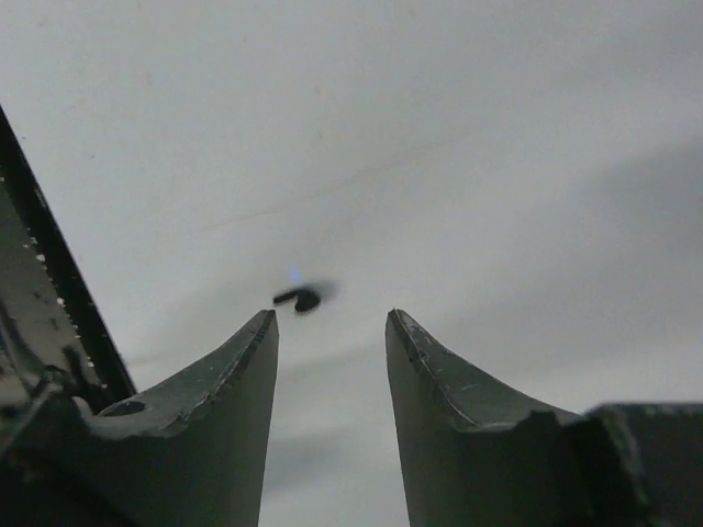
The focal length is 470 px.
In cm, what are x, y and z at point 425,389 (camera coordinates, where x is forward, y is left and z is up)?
(8.6, -1.3, -2.3)

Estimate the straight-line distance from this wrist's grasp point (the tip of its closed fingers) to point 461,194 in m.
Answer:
0.155

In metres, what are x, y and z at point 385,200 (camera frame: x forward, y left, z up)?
(0.280, -0.019, 0.037)

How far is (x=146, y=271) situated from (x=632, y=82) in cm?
30.5

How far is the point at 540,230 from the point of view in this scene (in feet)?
0.905

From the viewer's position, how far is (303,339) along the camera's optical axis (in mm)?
308

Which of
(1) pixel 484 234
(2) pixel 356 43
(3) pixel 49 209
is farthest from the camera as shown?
(3) pixel 49 209

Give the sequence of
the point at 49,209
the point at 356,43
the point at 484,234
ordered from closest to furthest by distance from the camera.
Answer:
1. the point at 356,43
2. the point at 484,234
3. the point at 49,209

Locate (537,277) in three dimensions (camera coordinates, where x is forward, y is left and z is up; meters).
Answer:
(0.283, -0.110, -0.008)

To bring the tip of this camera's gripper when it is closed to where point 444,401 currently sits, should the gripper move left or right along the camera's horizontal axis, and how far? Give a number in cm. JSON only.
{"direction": "right", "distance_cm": 2.2}

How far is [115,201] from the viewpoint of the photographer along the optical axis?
296mm

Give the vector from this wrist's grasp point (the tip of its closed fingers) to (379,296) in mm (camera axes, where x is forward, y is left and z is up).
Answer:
(146, -23, -3)

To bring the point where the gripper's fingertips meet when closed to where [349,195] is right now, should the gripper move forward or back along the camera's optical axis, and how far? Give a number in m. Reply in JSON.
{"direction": "forward", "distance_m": 0.132}

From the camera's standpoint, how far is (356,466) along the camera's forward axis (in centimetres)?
32.9

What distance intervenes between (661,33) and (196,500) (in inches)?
11.66

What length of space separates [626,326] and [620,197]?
7.8cm

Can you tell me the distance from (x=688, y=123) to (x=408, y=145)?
14.7 cm

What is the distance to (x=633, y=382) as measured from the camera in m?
0.294

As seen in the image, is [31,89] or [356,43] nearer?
[356,43]

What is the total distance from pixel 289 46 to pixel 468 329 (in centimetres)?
19.7

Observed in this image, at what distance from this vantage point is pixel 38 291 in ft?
1.033

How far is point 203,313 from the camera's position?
1.019ft

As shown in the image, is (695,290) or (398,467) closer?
(695,290)

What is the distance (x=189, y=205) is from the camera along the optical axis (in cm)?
29.3

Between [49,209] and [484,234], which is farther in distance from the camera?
[49,209]

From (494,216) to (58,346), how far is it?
0.306 meters

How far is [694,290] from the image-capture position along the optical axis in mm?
277
